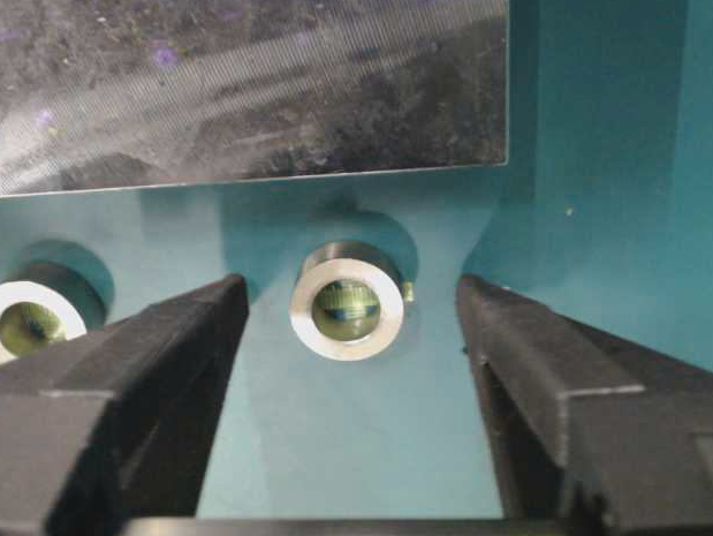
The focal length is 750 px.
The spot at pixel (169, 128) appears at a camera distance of 13.1cm.
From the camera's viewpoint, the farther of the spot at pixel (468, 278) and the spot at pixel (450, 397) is the spot at pixel (450, 397).
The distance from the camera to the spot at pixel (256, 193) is 16.2cm.
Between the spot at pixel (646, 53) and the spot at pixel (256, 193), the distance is 8.5cm.
